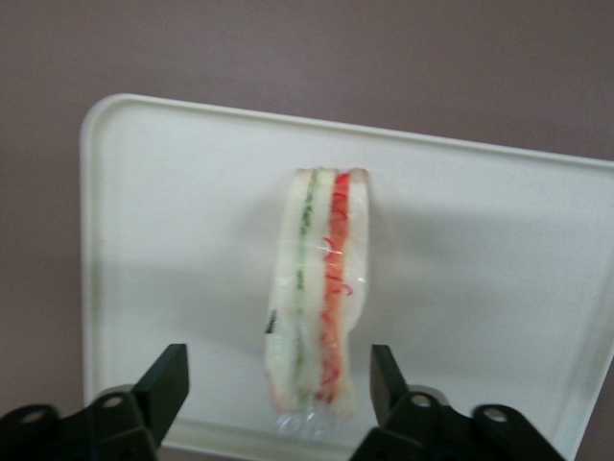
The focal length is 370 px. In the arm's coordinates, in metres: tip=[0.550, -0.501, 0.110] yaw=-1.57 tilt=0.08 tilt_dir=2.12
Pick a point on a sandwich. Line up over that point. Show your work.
Sandwich: at (319, 308)
Where the gripper would land: (290, 321)
Error right in the image ≈ 0.015 m
Error up in the image ≈ 0.006 m
Image right, in the arm's axes = (cos(yaw), sin(yaw)) = (cos(-1.57), sin(-1.57)) = (0.001, -1.000)
Image up, in the arm's axes = (-sin(yaw), cos(yaw)) = (1.000, 0.001)
Move = error right × image right + error up × image up = 0.015 × (0.001, -1.000) + 0.006 × (1.000, 0.001) = (0.006, -0.015) m
Goal = tip + move = (0.550, -0.501) + (0.006, -0.015) = (0.556, -0.516) m
Length of the move = √(0.006² + (-0.015)²) = 0.016 m
Lined up already (within 0.02 m)? 0.016 < 0.02, so yes
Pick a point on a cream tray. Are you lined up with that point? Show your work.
Cream tray: at (173, 211)
Where the gripper would land: (290, 321)
Error right in the image ≈ -0.091 m
Error up in the image ≈ 0.048 m
Image right, in the arm's axes = (cos(yaw), sin(yaw)) = (cos(-1.57), sin(-1.57)) = (0.001, -1.000)
Image up, in the arm's axes = (-sin(yaw), cos(yaw)) = (1.000, 0.001)
Move = error right × image right + error up × image up = -0.091 × (0.001, -1.000) + 0.048 × (1.000, 0.001) = (0.048, 0.091) m
Goal = tip + move = (0.550, -0.501) + (0.048, 0.091) = (0.598, -0.410) m
Length of the move = √(0.048² + 0.091²) = 0.103 m
Lined up (within 0.02 m)? 0.103 ≥ 0.02, so no
